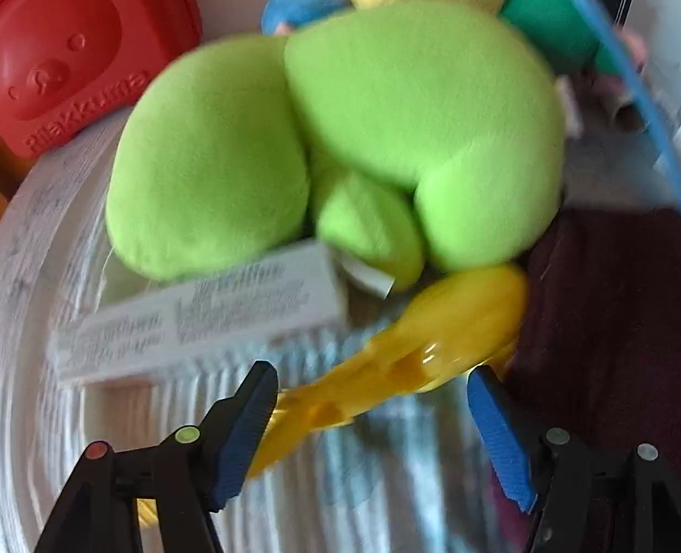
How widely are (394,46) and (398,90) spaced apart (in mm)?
18

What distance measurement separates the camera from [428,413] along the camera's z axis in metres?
0.132

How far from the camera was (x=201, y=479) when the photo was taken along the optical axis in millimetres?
64

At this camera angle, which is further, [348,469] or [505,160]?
[348,469]

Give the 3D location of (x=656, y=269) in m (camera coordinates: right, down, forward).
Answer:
(0.165, -0.005, 0.118)

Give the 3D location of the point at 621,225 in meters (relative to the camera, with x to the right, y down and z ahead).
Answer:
(0.143, -0.027, 0.127)

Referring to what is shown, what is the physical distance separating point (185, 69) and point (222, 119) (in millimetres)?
36

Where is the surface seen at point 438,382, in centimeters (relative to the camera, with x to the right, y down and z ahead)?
(3.4, 3.7, 11.0)

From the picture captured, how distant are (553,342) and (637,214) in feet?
0.406

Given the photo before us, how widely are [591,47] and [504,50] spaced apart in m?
0.109

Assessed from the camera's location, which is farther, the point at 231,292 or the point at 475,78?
the point at 231,292

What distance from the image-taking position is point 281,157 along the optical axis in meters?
0.107

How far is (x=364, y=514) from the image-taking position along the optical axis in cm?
11.5

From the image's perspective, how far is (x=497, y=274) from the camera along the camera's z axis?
11.2 cm

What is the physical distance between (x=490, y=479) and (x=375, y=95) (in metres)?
0.155

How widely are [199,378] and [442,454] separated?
11.8cm

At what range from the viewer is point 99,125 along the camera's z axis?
293 millimetres

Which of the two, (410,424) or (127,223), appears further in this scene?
(410,424)

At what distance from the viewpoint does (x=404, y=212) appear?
118 mm

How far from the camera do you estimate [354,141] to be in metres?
0.105

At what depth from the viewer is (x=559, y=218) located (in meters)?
0.117
